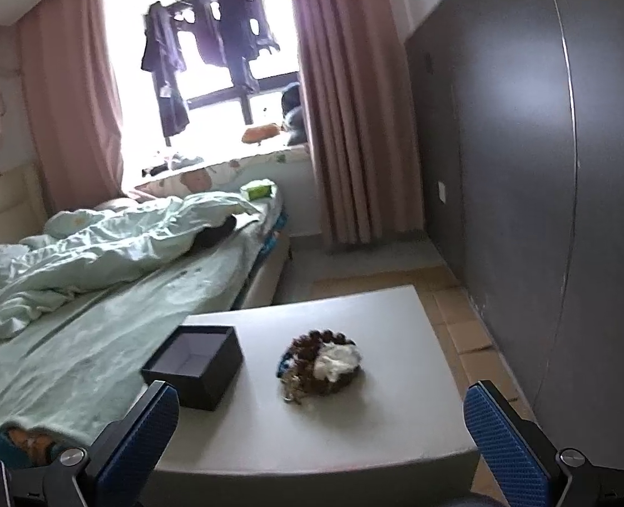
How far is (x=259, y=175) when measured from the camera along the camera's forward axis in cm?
201.4

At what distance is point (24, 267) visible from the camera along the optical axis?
1057 millimetres

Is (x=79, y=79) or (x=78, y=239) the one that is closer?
(x=78, y=239)

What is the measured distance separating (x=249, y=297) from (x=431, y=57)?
1240mm

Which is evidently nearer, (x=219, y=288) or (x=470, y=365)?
(x=219, y=288)

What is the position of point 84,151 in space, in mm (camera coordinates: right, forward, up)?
(-1538, 1888, 729)

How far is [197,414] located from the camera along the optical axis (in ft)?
1.274

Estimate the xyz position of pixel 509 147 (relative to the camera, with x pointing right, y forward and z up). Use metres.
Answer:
(0.521, 0.779, 0.295)

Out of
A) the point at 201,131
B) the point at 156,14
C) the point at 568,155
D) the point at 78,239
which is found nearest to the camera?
the point at 568,155

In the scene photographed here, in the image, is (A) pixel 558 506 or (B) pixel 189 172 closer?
(A) pixel 558 506

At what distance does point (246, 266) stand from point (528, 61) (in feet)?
3.276

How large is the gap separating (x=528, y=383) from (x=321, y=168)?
1467 millimetres

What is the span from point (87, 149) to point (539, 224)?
245.3cm

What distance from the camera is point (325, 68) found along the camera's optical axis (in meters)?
1.630

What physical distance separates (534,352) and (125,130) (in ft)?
8.031

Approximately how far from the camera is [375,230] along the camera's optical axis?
1945 millimetres

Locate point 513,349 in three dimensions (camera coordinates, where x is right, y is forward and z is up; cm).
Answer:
(60.2, 86.7, -27.4)

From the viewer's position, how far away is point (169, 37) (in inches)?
82.55

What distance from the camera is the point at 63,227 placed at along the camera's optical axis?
145.7 centimetres

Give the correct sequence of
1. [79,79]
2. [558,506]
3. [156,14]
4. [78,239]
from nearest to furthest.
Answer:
1. [558,506]
2. [78,239]
3. [79,79]
4. [156,14]

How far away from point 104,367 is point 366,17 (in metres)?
1.914

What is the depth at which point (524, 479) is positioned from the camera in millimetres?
58

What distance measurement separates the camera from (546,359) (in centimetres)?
66.5
